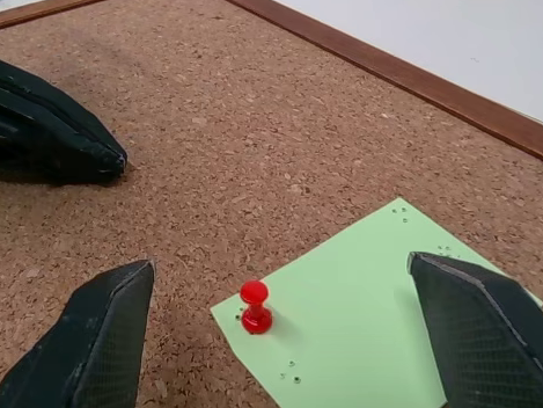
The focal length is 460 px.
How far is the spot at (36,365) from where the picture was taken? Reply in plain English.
6.2cm.
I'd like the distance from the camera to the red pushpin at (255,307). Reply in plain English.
It's about 11.1cm away.
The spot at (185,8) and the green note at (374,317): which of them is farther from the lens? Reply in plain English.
I'd go with the spot at (185,8).
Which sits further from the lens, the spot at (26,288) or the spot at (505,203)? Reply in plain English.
I think the spot at (505,203).
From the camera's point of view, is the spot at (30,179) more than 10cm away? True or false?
True.
